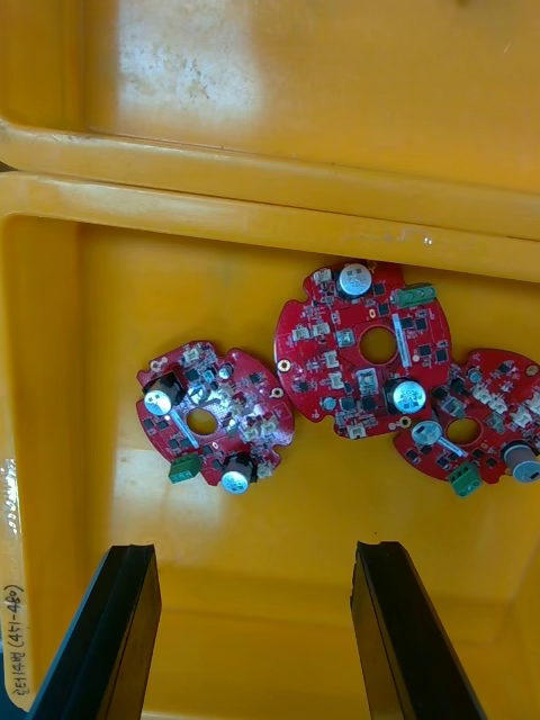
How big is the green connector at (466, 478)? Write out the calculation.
True span: about 1.8 cm
Edge pixels: (453, 487), (478, 470)
Apparent span = sqrt((478 - 453)^2 + (487 - 470)^2) = 30 px
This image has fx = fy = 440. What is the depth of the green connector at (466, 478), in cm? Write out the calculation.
Depth = focal length * true span / apparent span = 440 * 1.8 / 30 = 26.4 cm
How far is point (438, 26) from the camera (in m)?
0.196
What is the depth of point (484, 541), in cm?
29.1
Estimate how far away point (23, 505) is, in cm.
21.4
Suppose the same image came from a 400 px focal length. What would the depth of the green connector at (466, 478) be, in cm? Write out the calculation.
Depth = focal length * true span / apparent span = 400 * 1.8 / 30 = 24.0 cm
